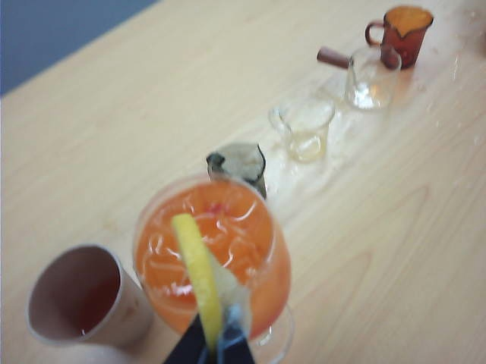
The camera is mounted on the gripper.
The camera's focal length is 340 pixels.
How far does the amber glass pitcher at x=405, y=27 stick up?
6.2 cm

